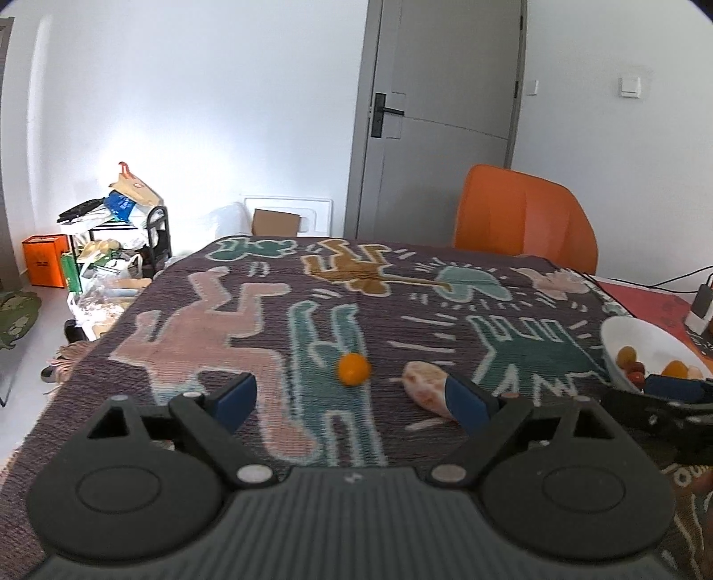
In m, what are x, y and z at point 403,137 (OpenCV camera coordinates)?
(0.257, -0.821, 1.540)

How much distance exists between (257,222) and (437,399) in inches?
62.52

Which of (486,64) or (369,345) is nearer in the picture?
(369,345)

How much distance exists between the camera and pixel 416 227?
177.3cm

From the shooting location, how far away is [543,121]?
1272mm

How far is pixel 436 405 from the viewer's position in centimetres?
22.6

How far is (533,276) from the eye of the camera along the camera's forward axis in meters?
0.487

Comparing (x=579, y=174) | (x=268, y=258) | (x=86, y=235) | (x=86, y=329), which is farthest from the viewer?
(x=86, y=235)

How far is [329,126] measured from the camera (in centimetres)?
149.4

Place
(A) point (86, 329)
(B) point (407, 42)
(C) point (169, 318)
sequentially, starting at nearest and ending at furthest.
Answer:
(C) point (169, 318) < (A) point (86, 329) < (B) point (407, 42)

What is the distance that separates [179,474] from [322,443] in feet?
0.521

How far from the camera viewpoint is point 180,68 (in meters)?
1.255

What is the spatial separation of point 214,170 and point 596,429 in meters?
1.825

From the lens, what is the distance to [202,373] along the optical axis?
0.779 ft

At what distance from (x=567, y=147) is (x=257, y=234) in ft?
5.145

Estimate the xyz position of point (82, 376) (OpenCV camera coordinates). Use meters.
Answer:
(-0.228, 0.066, 0.204)

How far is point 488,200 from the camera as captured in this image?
761 millimetres

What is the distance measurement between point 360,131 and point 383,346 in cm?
149.3

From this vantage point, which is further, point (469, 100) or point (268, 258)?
point (469, 100)

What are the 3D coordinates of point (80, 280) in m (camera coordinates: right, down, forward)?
(-1.410, -0.091, 1.282)

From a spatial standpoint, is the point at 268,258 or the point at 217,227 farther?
the point at 217,227

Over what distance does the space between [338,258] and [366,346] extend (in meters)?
0.198

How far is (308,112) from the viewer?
1454 millimetres
